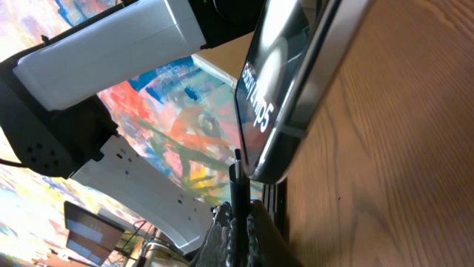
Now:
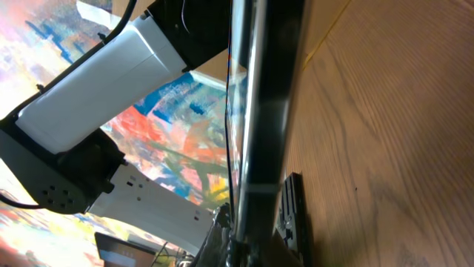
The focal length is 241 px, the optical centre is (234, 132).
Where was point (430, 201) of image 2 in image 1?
[410, 220]
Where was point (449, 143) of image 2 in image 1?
[437, 169]
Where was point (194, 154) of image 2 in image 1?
[180, 138]
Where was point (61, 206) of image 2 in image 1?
[45, 167]
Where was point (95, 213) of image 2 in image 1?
[78, 181]
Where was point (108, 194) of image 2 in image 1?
[96, 162]
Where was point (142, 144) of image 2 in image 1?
[129, 120]
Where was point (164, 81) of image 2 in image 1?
[178, 55]
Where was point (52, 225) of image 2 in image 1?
[19, 187]
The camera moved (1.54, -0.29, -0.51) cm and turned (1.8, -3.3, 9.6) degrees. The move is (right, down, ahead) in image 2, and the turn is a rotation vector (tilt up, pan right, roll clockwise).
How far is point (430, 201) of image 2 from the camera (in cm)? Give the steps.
In image 1: (410, 220)
Lens distortion: small
Without the rotation = (410, 220) rotated by (-1.8, 3.3, -9.6) degrees = (448, 199)
Disparity in x = 448 − 430 = 18 px
Pixels from centre = 448 − 234 = 214 px
Depth = (focal length × move right − pixels from centre × move ahead) / disparity = (241 × 1.54 − 214 × (-0.51)) / 18 = (371.14 − (-109.14)) / 18 = 480.28 / 18 = 26.7 cm
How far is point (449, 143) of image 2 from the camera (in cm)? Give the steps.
In image 1: (437, 169)
Lens distortion: small
Without the rotation = (437, 169) rotated by (-1.8, 3.3, -9.6) degrees = (467, 141)
Disparity in x = 467 − 449 = 18 px
Pixels from centre = 467 − 234 = 233 px
Depth = (focal length × move right − pixels from centre × move ahead) / disparity = (241 × 1.54 − 233 × (-0.51)) / 18 = (371.14 − (-118.83)) / 18 = 489.97 / 18 = 27.2 cm
